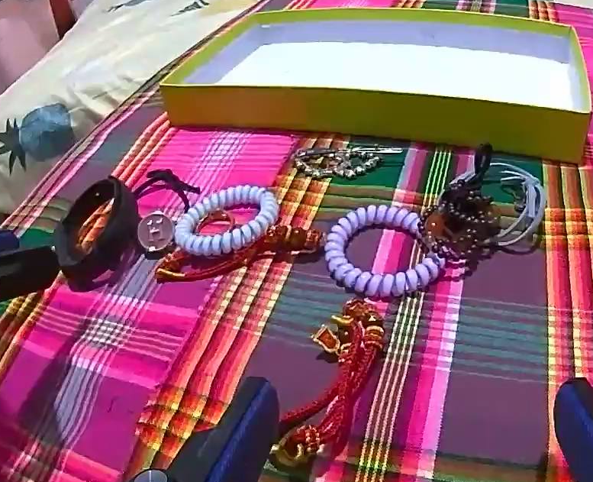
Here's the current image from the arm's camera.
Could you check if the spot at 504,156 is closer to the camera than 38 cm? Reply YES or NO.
YES
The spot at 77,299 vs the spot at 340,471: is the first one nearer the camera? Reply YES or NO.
NO
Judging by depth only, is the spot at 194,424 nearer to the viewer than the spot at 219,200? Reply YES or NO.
YES
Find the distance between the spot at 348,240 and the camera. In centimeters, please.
About 21.7 cm from the camera.
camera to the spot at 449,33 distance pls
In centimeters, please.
It's 34.4 cm away.
